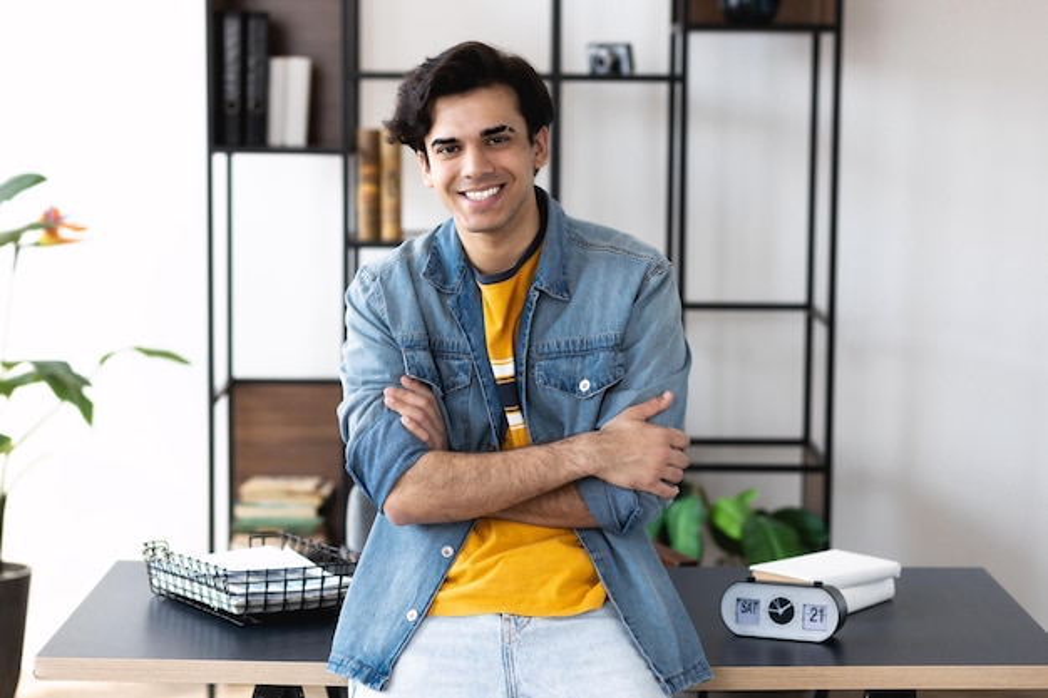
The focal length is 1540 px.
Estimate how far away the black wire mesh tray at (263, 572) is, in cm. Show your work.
Edge pixels: (148, 586), (354, 570)
Real size ≈ 32.3 cm
Apparent size = √((354 − 148)² + (586 − 570)²) = 207 px
Distance = focal length × real size ÷ apparent size = 1540 × 32.3 ÷ 207 = 240.3 cm
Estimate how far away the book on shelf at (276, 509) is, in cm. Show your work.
Edge pixels: (234, 509), (318, 510)
Real size ≈ 24.4 cm
Apparent size = √((318 − 234)² + (510 − 509)²) = 84 px
Distance = focal length × real size ÷ apparent size = 1540 × 24.4 ÷ 84 = 447.3 cm
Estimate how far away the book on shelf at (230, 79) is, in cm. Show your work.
Edge pixels: (231, 11), (229, 146)
Real size ≈ 37.5 cm
Apparent size = √((231 − 229)² + (146 − 11)²) = 135 px
Distance = focal length × real size ÷ apparent size = 1540 × 37.5 ÷ 135 = 427.8 cm
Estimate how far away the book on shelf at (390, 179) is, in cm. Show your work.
Edge pixels: (388, 132), (388, 243)
Real size ≈ 30.9 cm
Apparent size = 243 − 132 = 111 px
Distance = focal length × real size ÷ apparent size = 1540 × 30.9 ÷ 111 = 428.7 cm
